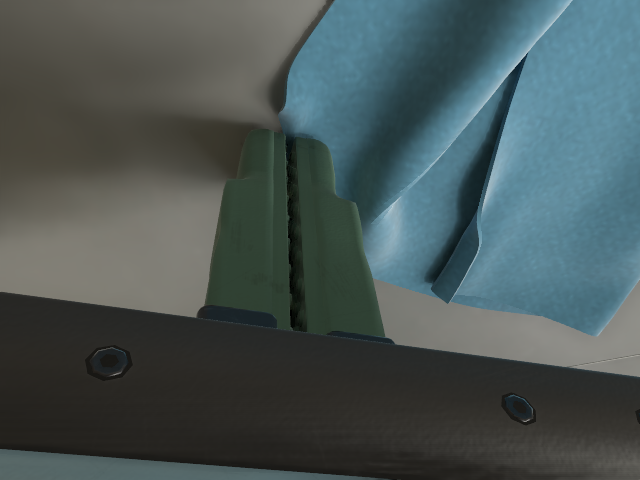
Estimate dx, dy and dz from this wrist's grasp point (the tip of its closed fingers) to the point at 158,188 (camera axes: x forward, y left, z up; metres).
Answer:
(0.004, 0.037, -0.006)

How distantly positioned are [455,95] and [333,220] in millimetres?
44

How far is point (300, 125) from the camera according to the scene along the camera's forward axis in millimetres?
143

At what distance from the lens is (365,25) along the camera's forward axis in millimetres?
129

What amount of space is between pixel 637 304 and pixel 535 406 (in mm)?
159

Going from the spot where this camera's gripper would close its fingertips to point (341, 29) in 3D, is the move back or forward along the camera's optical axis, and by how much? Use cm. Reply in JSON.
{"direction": "back", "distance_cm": 2.2}

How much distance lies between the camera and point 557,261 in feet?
0.584

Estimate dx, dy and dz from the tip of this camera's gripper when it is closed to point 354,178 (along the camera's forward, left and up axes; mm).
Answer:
(2, -21, -4)

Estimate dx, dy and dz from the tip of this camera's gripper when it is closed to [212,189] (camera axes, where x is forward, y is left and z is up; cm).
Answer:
(0.5, 2.1, -0.7)

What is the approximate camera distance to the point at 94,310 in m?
0.063

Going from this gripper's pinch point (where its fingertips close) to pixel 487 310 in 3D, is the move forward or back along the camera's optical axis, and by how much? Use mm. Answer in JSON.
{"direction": "forward", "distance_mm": 44}

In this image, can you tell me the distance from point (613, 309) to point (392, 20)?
0.129 m

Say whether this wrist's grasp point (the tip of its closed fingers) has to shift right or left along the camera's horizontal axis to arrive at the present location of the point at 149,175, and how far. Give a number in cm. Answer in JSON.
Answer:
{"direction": "left", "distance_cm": 3.9}

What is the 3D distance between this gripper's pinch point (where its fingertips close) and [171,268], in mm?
54

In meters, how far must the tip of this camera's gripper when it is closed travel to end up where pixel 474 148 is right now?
0.055

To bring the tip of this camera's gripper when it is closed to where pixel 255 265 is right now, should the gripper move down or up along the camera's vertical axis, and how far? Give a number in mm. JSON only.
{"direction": "down", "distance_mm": 26}

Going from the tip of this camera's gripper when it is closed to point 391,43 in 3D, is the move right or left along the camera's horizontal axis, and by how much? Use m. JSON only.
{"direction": "right", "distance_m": 0.029}

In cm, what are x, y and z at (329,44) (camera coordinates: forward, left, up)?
(13.1, -0.2, 4.9)

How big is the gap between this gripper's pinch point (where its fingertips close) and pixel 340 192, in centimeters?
1.9

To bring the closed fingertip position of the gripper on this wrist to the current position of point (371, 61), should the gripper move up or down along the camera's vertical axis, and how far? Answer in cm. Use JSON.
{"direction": "up", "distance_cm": 2.4}
